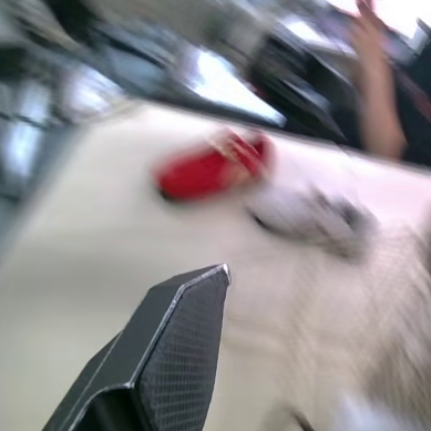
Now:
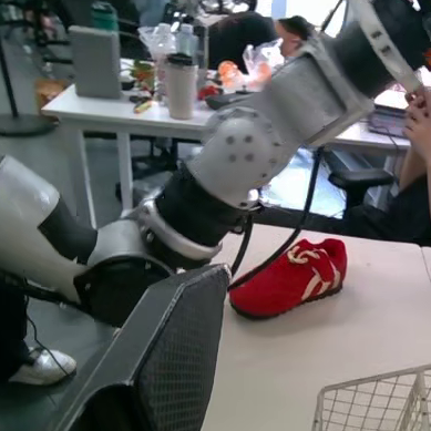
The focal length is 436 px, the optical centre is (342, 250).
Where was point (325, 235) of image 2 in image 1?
[251, 128]
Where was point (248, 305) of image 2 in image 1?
[170, 188]
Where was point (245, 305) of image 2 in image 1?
[166, 188]
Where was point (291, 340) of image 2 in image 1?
[211, 225]
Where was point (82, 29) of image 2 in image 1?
out of view
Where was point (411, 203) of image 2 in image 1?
[347, 112]
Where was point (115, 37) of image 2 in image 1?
out of view
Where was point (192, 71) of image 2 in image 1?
out of view
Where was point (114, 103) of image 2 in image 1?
out of view
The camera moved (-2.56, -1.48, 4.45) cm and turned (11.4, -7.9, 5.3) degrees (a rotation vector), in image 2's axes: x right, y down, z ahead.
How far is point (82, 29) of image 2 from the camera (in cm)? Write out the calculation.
Match in image 1: out of view, so can't triangulate
Depth by eye ~ 109.7 cm
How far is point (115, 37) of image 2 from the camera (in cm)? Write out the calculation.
Match in image 1: out of view, so can't triangulate
Depth by eye ~ 114.1 cm
